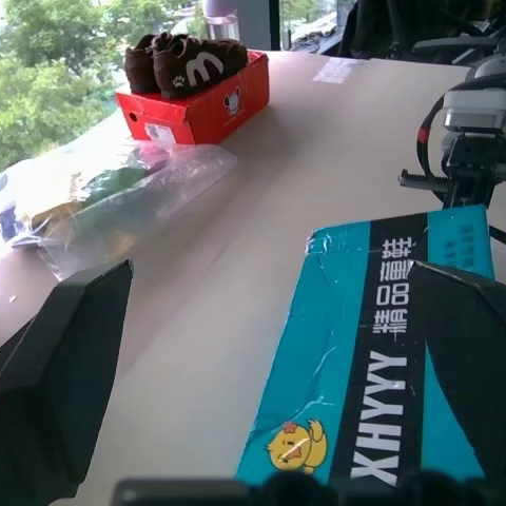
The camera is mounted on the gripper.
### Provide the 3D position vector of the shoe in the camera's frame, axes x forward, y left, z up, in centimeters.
(56.6, 6.5, 26.6)

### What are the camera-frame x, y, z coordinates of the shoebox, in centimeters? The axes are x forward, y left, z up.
(59.1, 4.8, 19.8)

